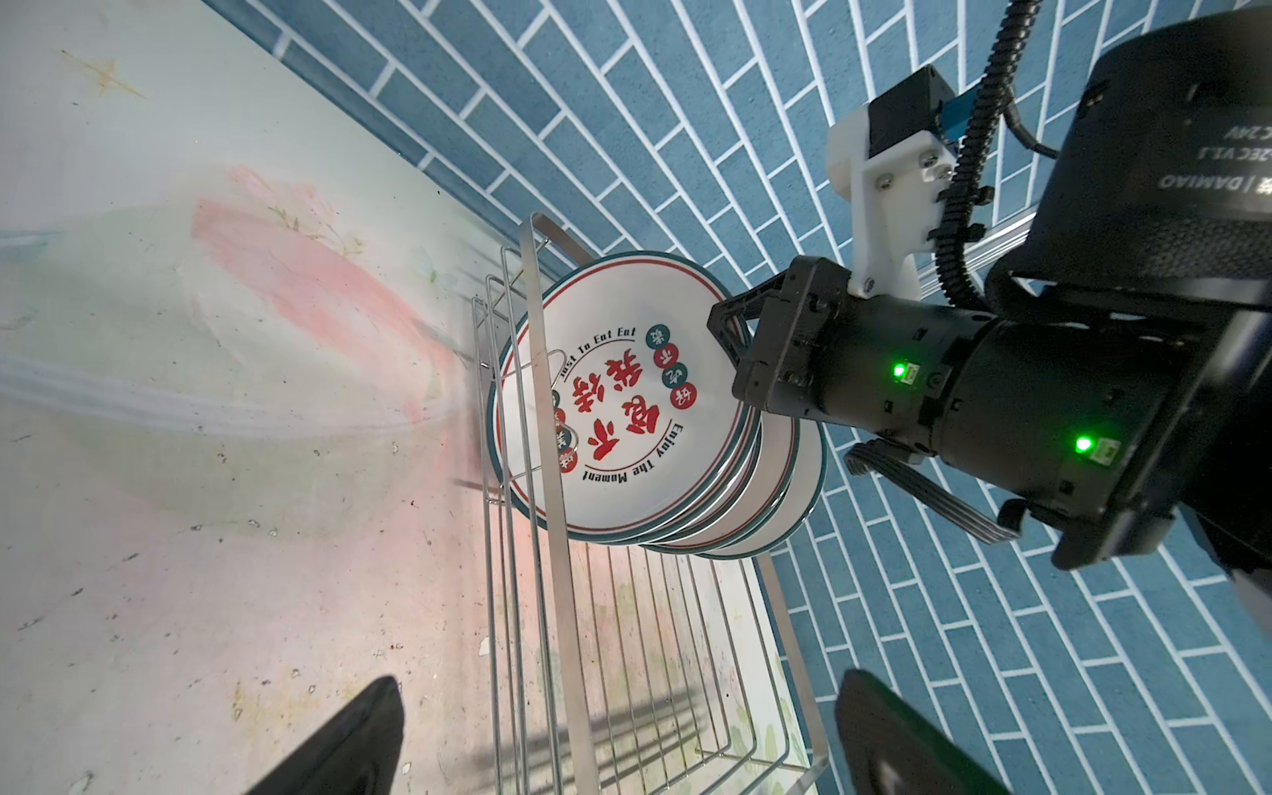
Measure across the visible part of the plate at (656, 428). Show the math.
Actual size: about 19.1 cm
Edges: (622, 253), (672, 530)
Size in pixels = sqrt((672 - 622)^2 + (530 - 253)^2) = 281 px
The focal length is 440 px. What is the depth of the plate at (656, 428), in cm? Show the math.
Distance from the camera = focal length * actual size / size in pixels = 440 * 19.1 / 281 = 29.9 cm
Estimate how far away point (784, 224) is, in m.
0.601
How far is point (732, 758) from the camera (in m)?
0.465
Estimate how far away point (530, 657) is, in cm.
32.0
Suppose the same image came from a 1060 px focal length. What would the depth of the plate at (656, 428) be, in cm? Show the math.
Distance from the camera = focal length * actual size / size in pixels = 1060 * 19.1 / 281 = 72.0 cm
